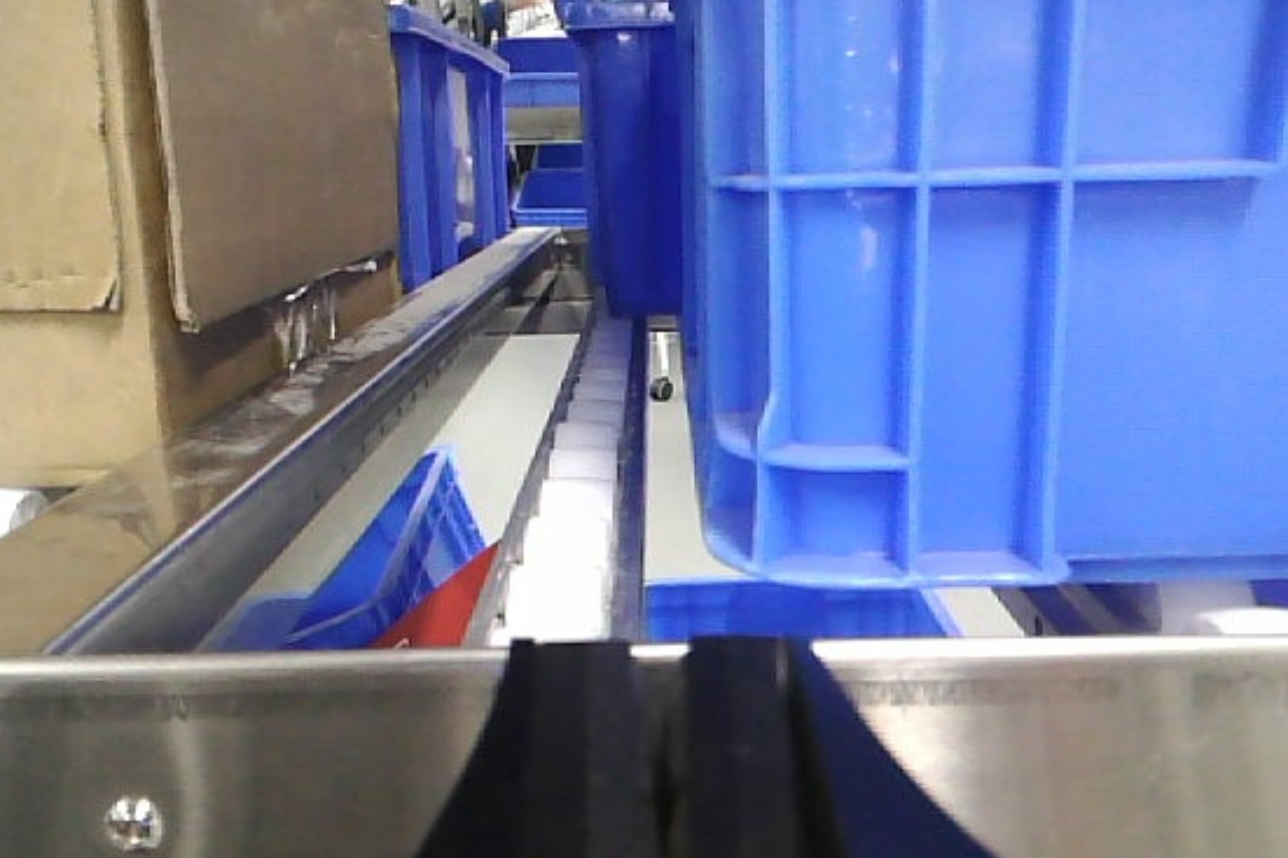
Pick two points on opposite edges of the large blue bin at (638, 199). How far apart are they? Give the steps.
True span: about 17.0 cm
Opposite edges: (615, 1), (652, 315)
Span in pixels = sqrt((652 - 615)^2 + (315 - 1)^2) = 316 px
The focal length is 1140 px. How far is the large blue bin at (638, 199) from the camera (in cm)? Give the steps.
Distance = focal length * true span / span in pixels = 1140 * 17.0 / 316 = 61.3 cm
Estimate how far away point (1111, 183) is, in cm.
23.0
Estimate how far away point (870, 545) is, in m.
0.256
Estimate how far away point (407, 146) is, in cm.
74.2
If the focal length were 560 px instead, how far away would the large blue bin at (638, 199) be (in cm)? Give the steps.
Distance = focal length * true span / span in pixels = 560 * 17.0 / 316 = 30.1 cm
